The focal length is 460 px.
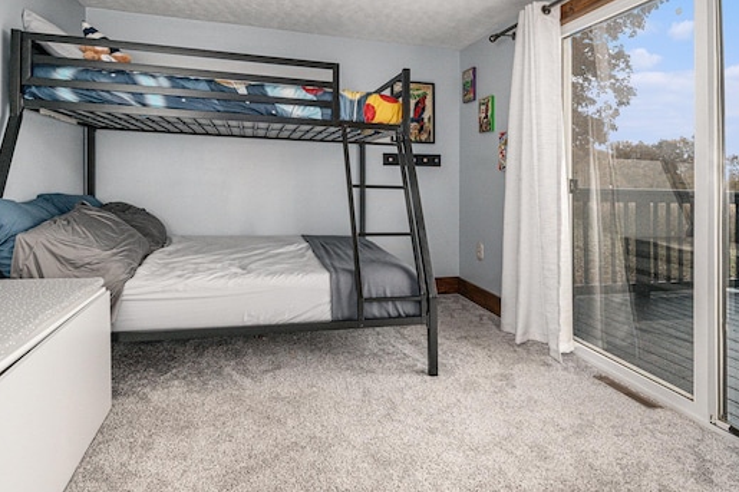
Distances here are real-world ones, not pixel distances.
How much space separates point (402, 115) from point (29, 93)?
6.38 ft

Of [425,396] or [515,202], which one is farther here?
[515,202]

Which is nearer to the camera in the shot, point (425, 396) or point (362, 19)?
point (425, 396)

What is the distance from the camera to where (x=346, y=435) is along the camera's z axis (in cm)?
184

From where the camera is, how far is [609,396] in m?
2.26

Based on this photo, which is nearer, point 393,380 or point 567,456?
point 567,456

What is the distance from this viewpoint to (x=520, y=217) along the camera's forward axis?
3004 millimetres

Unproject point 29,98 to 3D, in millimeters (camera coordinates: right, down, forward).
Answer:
(-1698, -738, 2221)

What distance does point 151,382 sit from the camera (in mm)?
2285

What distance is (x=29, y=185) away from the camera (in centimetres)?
250

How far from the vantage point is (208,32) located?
3.54 meters

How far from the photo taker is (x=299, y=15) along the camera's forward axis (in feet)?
11.0

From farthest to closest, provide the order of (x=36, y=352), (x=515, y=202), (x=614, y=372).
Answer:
1. (x=515, y=202)
2. (x=614, y=372)
3. (x=36, y=352)

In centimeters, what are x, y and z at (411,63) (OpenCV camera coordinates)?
(36, -162, 405)

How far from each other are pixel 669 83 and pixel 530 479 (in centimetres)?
191

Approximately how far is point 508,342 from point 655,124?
1.50 m

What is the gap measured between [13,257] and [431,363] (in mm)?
1977

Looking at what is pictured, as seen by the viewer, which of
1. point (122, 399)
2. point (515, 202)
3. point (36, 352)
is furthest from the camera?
point (515, 202)

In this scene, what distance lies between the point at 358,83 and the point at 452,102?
0.89 m

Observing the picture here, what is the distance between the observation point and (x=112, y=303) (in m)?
2.03

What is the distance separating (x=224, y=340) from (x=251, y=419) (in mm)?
1049

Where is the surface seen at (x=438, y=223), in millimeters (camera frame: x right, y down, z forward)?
(628, -215, 4251)

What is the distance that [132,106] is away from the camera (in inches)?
90.3
